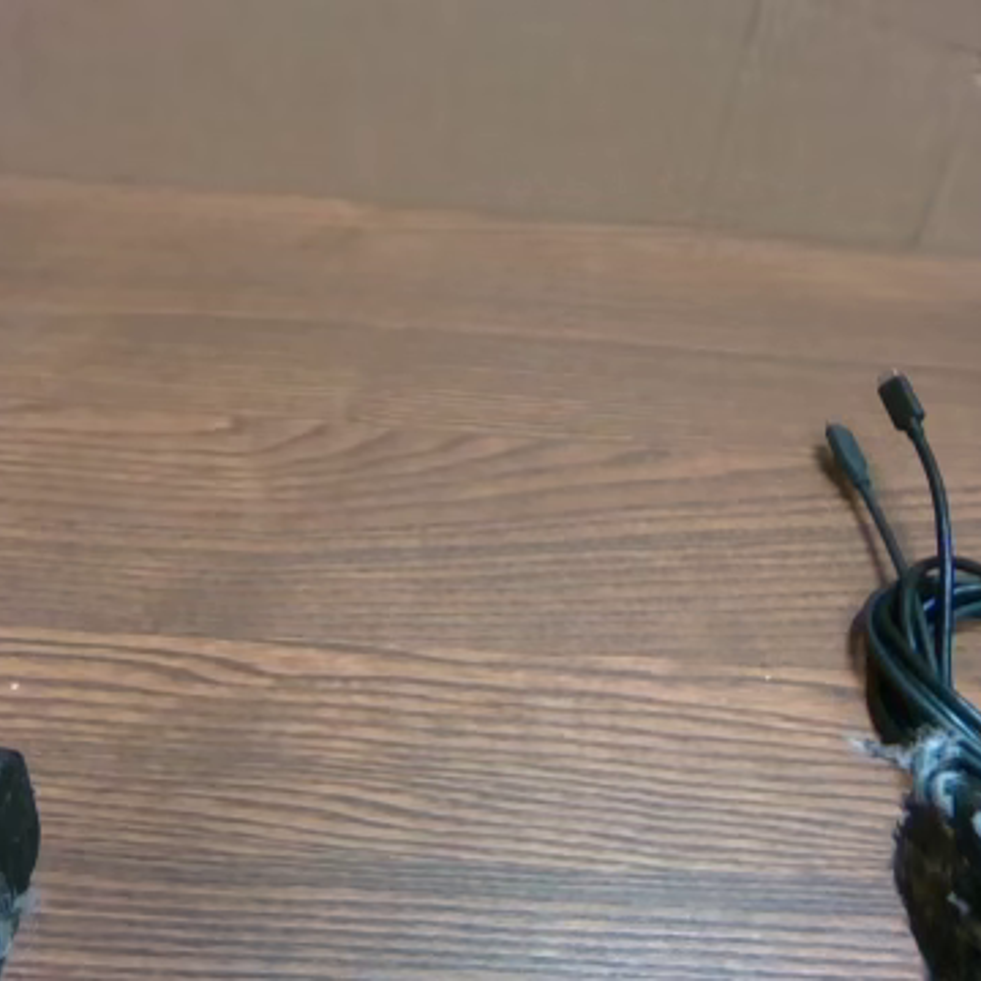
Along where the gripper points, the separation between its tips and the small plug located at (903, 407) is 26 centimeters.
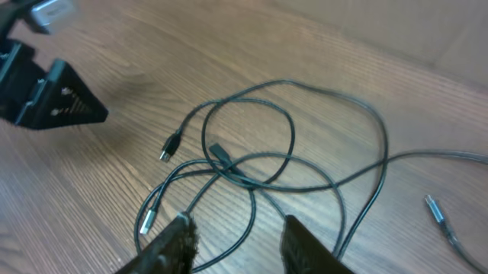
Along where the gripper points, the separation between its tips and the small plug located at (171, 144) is 24 centimeters.
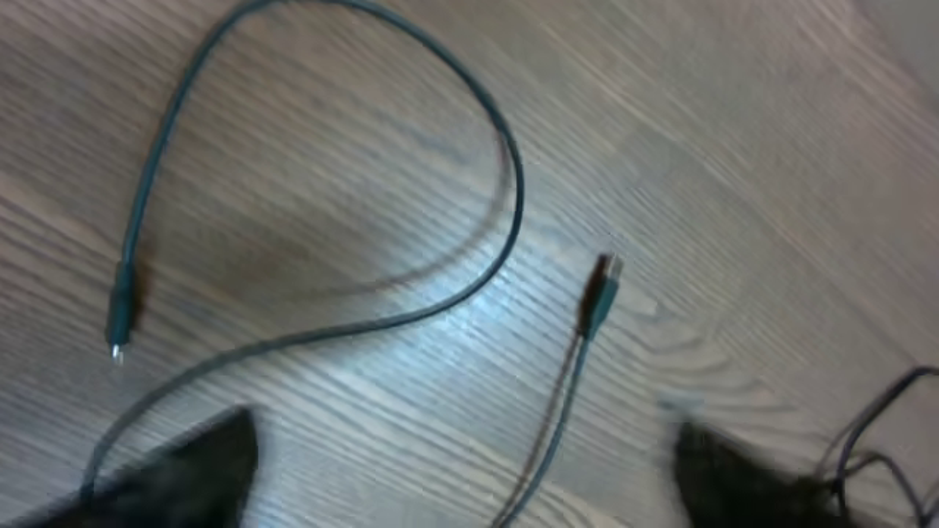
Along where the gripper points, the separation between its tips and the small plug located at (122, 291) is 11 centimeters.
